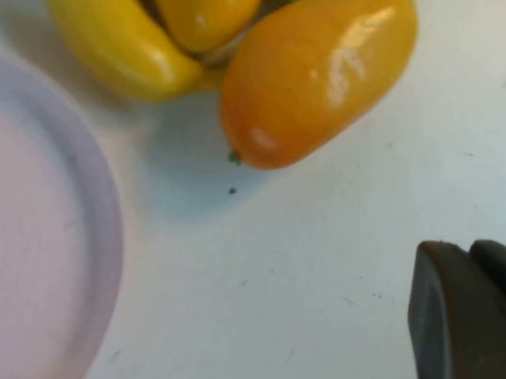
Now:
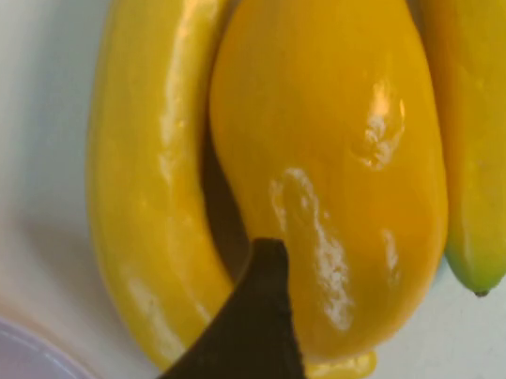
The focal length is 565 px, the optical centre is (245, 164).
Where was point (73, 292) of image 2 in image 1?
[29, 66]
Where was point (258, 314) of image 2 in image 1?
on the gripper
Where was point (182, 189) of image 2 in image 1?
out of view
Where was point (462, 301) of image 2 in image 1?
hidden
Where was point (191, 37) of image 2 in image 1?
out of view
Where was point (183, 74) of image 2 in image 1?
out of view
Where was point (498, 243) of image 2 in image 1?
out of view
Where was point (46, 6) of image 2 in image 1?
out of view
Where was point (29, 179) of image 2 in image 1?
out of view
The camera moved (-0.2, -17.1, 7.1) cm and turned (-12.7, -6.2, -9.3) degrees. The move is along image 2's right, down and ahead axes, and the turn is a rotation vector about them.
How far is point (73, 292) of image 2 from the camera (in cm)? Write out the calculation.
Same point in image 1: (29, 66)
Lens distortion: small
With the camera's turn undone = (29, 66) rotated by (12.7, 6.2, 9.3) degrees = (113, -95)
Shift in y = -95 − 292 = -387 px
Pixels from centre = -95 − 164 = -259 px
Depth = (focal length × move down − pixels from centre × move ahead) / shift = (565 × (-17.1) − (-259) × 7.1) / (-387) = (-9661.5 − (-1838.9)) / (-387) = -7822.6 / (-387) = 20.2 cm
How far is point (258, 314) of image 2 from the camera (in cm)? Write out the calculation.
Same point in image 1: it moves with the camera, so can't triangulate
Depth ≈ 8.0 cm
